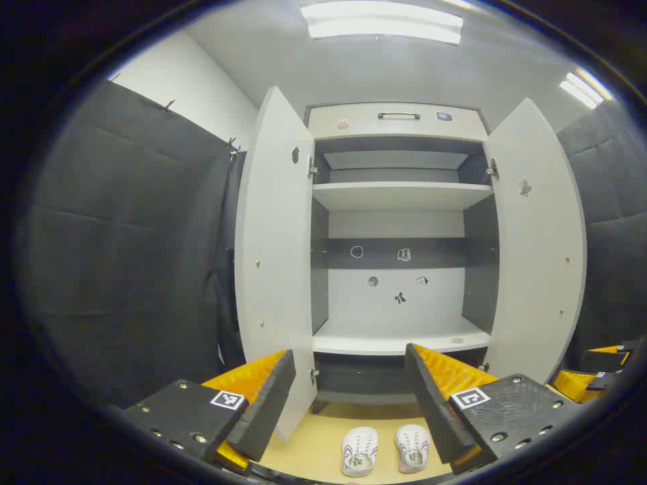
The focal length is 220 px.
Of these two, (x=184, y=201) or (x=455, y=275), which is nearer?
(x=455, y=275)

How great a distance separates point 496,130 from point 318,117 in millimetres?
476

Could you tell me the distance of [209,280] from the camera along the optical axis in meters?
0.928

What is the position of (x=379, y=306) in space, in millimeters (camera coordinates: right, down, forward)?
(178, 237, 648)

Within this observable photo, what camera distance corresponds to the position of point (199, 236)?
35.91 inches

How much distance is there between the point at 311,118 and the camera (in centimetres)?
51.9

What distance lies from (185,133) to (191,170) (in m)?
0.286

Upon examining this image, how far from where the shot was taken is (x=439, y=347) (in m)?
0.388

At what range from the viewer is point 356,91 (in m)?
1.613

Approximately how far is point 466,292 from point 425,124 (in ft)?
1.943

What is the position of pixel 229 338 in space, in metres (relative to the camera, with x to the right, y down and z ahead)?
(-0.490, 0.540, 0.914)

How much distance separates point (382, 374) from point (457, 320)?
0.316 meters

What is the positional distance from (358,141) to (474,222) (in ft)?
1.406

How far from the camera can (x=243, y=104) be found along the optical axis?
5.851ft

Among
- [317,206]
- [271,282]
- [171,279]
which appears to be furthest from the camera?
[171,279]

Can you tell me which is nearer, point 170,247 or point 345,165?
point 345,165

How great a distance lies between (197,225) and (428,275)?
102.9 cm

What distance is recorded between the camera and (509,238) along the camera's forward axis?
331 mm

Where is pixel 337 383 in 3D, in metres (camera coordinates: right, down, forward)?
(0.029, 0.491, 0.526)

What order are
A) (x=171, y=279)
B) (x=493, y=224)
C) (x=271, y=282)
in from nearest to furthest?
(x=271, y=282) < (x=493, y=224) < (x=171, y=279)

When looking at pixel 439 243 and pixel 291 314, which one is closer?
pixel 291 314

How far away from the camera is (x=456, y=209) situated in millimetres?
593

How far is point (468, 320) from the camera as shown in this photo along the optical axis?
51.3 centimetres
